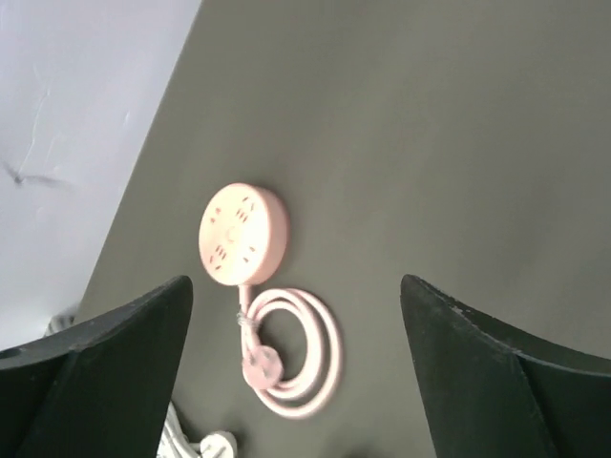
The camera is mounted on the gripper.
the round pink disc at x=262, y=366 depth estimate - 33.6 centimetres
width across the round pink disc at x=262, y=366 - 3.6 centimetres
